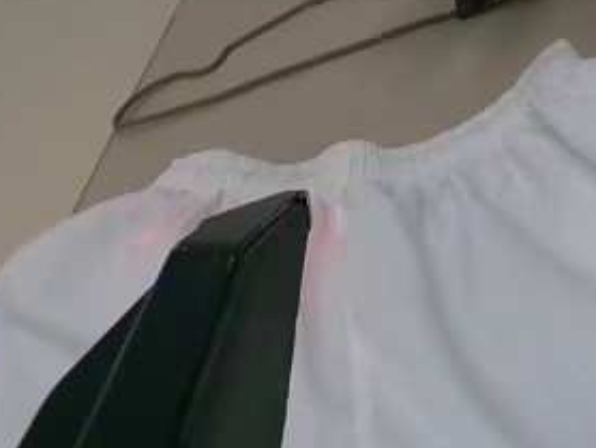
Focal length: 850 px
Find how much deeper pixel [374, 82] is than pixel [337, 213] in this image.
8.7 centimeters
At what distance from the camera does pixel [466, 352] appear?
33.3 centimeters
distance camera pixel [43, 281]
46.0 centimeters
